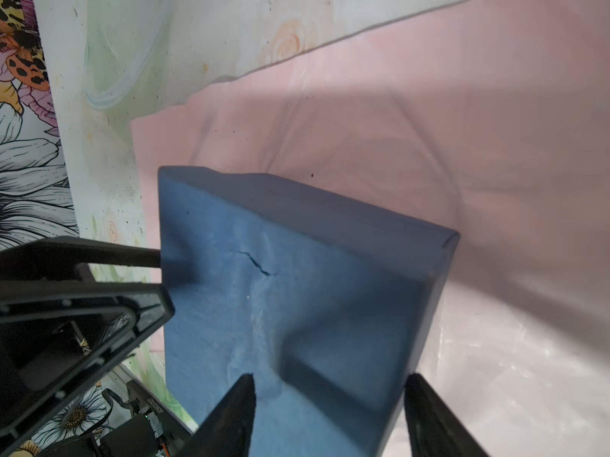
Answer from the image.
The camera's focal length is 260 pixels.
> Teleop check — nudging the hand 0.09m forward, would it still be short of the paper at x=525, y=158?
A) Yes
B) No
B)
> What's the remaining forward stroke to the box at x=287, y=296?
1.4cm
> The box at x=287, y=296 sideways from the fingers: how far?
left: 1.4cm
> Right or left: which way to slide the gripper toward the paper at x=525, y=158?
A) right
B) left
A)
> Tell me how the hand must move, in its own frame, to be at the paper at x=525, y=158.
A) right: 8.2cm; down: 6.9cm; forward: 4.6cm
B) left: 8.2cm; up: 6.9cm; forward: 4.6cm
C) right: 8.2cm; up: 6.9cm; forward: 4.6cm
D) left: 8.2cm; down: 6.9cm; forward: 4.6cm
C)
